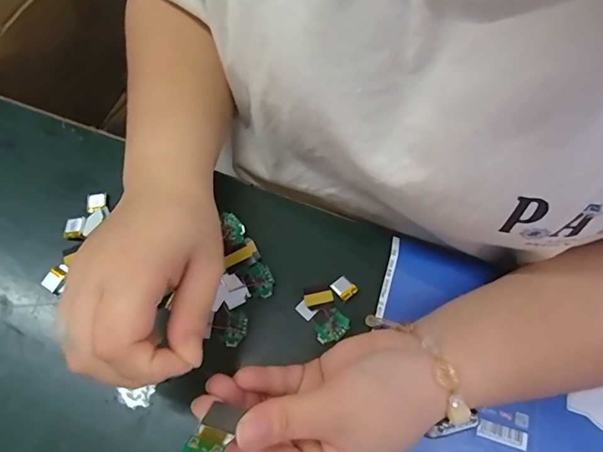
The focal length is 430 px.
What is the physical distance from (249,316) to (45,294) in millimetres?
151

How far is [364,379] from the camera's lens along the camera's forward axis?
22.2 centimetres

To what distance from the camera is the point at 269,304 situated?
0.323 metres

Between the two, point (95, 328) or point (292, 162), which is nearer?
point (95, 328)

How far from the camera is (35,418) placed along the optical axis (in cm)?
28.3

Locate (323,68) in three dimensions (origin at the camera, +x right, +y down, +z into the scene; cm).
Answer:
(1.2, -8.2, 22.6)

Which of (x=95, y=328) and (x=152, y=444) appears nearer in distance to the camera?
(x=95, y=328)

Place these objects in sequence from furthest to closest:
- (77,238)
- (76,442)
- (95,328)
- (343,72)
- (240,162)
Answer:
(240,162), (77,238), (76,442), (343,72), (95,328)

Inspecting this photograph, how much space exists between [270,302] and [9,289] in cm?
19.3

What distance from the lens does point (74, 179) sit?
1.176ft

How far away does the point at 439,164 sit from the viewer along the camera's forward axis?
0.748ft

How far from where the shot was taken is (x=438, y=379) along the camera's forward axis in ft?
0.753

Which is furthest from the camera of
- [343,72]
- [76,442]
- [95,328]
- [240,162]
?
[240,162]

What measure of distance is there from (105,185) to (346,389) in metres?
0.258

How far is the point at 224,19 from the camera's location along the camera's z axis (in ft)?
0.931

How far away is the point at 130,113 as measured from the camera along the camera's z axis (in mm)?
310

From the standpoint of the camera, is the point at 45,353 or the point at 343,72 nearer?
the point at 343,72

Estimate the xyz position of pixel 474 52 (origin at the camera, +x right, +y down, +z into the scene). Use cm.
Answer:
(8.3, -8.3, 20.8)

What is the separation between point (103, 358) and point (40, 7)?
1.652ft

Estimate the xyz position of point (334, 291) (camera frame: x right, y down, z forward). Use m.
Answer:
(0.025, 0.049, 0.324)

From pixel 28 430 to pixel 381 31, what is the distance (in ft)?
1.051

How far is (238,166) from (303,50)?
0.576 ft

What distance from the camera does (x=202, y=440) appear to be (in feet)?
0.684
